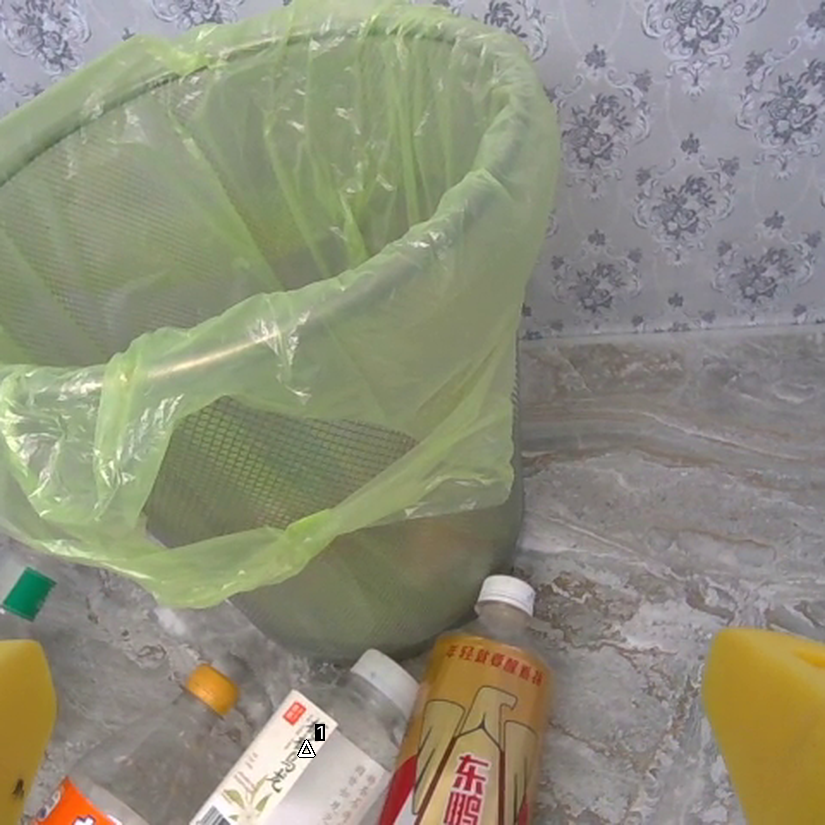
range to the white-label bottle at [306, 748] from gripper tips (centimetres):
27.7
